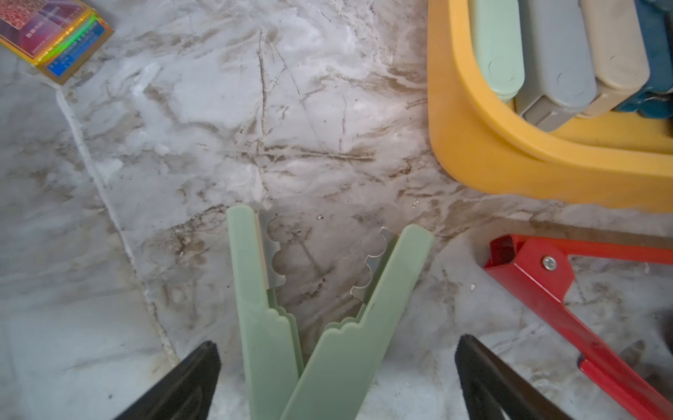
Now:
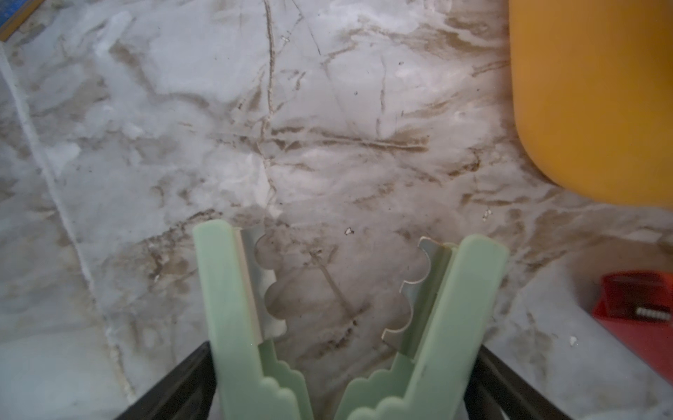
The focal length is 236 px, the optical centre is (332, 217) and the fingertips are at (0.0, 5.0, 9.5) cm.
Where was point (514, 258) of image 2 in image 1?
[433, 232]
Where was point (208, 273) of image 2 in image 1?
[235, 243]
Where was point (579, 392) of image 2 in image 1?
[476, 321]
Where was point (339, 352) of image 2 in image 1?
[313, 300]
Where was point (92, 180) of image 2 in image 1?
[131, 186]
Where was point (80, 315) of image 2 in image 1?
[125, 282]
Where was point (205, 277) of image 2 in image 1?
[233, 246]
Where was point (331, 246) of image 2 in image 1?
[307, 228]
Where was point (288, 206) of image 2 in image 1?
[276, 201]
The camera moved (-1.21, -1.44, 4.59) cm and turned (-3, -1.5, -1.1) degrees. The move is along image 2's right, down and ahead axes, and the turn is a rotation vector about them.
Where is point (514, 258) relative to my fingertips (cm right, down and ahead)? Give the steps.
Same point in image 1: (433, 232)
Lens distortion: small
Corrected for the turn = (433, 232) rotated by (3, 1.5, 1.1) degrees = (440, 222)
Shift in x = 440 - 514 = -74 px
Pixels from centre = 440 - 332 = 108 px
Depth = (focal length * move right - pixels from centre * move ahead) / shift = (236 * (-1.21) - 108 * 4.59) / (-74) = (-285.56 - 495.72) / (-74) = -781.28 / (-74) = 10.6 cm
Right of the camera = (x - centre x) * depth / focal length = (514 - 332) * 10.6 / 236 = 8.2 cm
Down from the camera = (y - centre y) * depth / focal length = (258 - 217) * 10.6 / 236 = 1.8 cm
Offset = (right, down, depth) - fingertips = (8.2, 1.8, 10.6) - (0.0, 5.0, 9.5) = (8.2, -3.2, 1.1) cm
Between the fingers? no
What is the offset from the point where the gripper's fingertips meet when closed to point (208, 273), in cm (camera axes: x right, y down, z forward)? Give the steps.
Same point in image 1: (235, 243)
Lens distortion: small
Corrected for the turn = (235, 243) rotated by (3, 1.5, 1.1) degrees = (242, 229)
Shift in y = 229 - 273 = -44 px
Pixels from centre = 229 - 217 = 12 px
Depth = (focal length * move down - pixels from centre * move ahead) / shift = (236 * (-1.44) - 12 * 4.59) / (-44) = (-339.84 - 55.08) / (-44) = -394.92 / (-44) = 9.0 cm
Right of the camera = (x - centre x) * depth / focal length = (208 - 332) * 9.0 / 236 = -4.7 cm
Down from the camera = (y - centre y) * depth / focal length = (273 - 217) * 9.0 / 236 = 2.1 cm
Offset = (right, down, depth) - fingertips = (-4.7, 2.1, 9.0) - (0.0, 5.0, 9.5) = (-4.7, -2.9, -0.5) cm
Between the fingers? no
